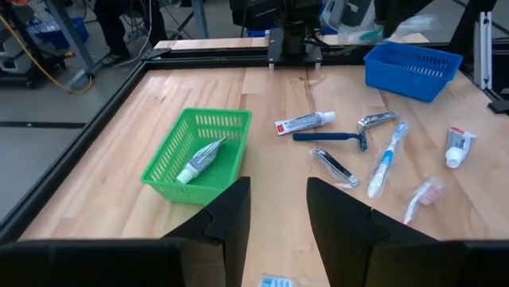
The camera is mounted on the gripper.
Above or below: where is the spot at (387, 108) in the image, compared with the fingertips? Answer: above
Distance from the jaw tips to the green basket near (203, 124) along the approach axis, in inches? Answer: 12.1
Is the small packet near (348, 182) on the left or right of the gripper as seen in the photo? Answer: right
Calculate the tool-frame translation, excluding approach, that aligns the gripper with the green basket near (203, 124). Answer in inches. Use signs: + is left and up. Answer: +3.8, -2.2
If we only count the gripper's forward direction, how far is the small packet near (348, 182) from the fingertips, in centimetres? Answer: 22.2
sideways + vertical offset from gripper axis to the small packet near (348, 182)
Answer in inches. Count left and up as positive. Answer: -4.6, -4.5
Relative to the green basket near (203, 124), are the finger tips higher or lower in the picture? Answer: lower
